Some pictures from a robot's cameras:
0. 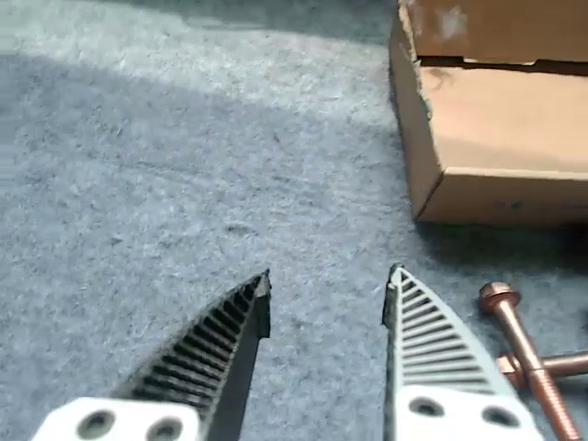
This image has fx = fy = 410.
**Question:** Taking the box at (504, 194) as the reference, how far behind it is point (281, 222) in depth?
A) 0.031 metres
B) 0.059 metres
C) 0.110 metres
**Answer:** A

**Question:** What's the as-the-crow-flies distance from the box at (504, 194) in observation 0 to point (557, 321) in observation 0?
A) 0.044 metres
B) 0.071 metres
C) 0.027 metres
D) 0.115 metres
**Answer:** B

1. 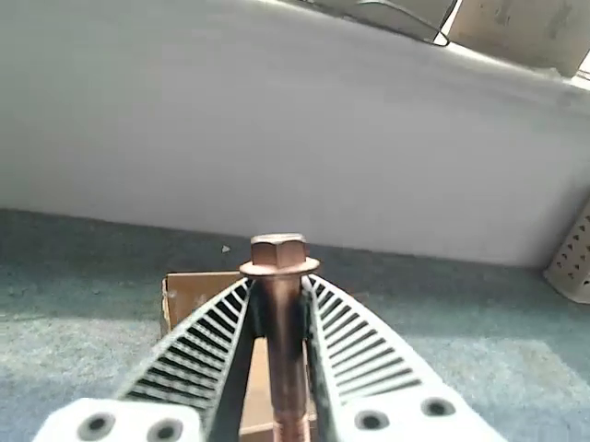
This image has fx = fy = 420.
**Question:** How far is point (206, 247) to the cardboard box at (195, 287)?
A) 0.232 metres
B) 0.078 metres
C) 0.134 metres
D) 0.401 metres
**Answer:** C

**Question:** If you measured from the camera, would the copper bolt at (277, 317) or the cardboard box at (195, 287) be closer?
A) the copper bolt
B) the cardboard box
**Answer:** A

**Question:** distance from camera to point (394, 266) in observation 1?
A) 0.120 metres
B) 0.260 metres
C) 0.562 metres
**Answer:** C

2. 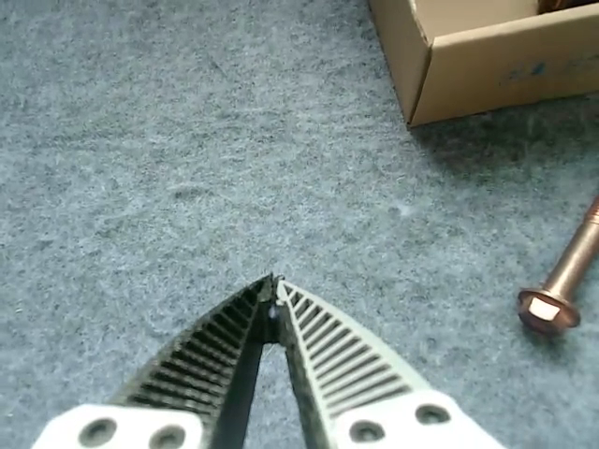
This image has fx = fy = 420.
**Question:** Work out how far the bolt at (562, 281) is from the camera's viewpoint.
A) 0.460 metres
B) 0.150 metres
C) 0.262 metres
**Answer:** B

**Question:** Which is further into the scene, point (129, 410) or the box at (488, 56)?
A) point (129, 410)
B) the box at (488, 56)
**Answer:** B

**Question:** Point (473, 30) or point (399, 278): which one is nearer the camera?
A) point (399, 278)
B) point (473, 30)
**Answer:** B

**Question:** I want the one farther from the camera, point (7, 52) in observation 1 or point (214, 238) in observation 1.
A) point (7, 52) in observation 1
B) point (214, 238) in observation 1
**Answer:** B

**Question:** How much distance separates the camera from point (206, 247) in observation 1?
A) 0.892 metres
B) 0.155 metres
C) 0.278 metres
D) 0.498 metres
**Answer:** D

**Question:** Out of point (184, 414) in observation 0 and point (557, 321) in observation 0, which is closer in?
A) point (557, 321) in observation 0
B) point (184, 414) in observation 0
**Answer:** B

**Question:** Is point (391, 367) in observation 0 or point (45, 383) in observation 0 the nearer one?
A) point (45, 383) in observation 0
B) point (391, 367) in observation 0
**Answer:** B

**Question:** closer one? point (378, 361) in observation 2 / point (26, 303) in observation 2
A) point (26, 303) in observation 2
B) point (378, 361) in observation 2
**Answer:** B

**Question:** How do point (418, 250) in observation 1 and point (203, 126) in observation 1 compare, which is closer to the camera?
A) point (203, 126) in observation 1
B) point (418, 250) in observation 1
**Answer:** A

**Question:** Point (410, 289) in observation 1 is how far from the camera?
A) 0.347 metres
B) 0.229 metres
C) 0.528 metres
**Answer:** C

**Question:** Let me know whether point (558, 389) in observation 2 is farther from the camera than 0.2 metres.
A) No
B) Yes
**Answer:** A

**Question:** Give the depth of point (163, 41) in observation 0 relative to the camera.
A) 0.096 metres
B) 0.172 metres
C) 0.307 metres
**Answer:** C

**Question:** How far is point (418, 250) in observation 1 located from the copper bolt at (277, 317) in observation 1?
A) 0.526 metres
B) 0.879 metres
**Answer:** A

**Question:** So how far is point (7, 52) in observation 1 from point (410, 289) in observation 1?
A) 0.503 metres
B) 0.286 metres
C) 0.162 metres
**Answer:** A

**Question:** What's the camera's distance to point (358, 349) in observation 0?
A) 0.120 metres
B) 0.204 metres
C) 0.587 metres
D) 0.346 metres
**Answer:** B

